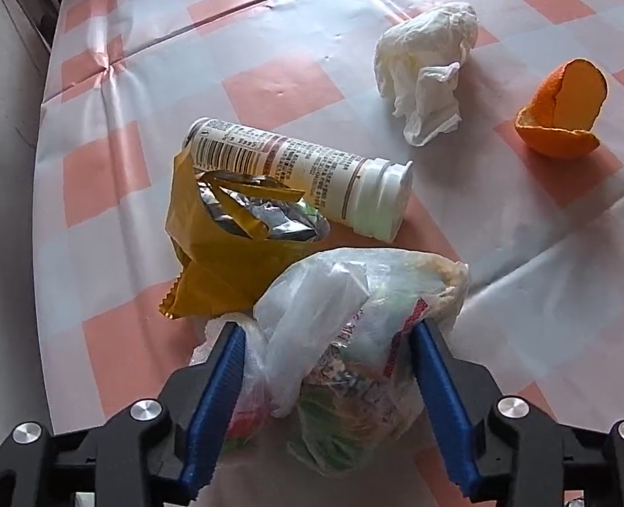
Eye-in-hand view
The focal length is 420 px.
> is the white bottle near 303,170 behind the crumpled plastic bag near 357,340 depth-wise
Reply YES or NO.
YES
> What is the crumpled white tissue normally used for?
It is normally used for wiping or cleaning things up.
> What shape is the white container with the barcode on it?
It is a cylinder, like a tube.
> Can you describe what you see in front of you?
I see a checked tablecloth with what looks like rubbish scattered on it. There is a torn yellow wrapper with a silvery lining, a white printed tube, a crumpled tissue and a piece of orange peel. Plastic bags with something inside are close to my two blue-padded fingers.
